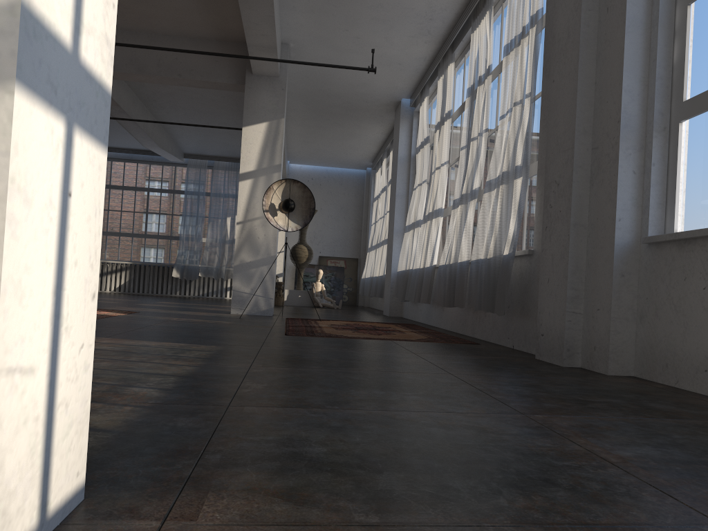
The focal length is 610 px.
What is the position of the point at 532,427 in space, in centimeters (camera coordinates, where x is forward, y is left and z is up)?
(211, -52, -51)

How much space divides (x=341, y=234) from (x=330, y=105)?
6465mm

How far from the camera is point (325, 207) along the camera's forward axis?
704 inches

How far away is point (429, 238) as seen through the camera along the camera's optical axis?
8562mm

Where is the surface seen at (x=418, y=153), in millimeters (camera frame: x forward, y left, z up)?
(10467, -657, 2138)

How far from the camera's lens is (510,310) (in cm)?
559

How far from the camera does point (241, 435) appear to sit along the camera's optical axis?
1759 millimetres

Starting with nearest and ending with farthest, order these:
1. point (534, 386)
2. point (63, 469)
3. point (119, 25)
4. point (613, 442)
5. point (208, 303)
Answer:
point (63, 469)
point (613, 442)
point (534, 386)
point (119, 25)
point (208, 303)

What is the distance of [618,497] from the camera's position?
139 cm

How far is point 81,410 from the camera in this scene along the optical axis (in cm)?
115

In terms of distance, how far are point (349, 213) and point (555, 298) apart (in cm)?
1393

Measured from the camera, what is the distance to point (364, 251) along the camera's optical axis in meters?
17.6

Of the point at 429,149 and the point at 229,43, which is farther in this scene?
the point at 429,149

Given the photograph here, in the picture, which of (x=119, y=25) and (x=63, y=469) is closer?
(x=63, y=469)

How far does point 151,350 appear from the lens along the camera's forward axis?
3.71m

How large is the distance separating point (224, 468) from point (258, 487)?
0.54 ft

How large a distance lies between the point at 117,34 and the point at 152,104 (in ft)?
12.3

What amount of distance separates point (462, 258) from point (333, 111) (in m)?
6.63

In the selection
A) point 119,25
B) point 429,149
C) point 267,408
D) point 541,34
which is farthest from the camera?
point 429,149

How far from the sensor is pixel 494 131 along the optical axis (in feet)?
22.0

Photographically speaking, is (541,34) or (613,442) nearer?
(613,442)

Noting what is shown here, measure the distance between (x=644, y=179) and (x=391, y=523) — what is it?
3.33 metres

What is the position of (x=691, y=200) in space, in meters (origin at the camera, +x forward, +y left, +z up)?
(3.55, -1.81, 0.45)
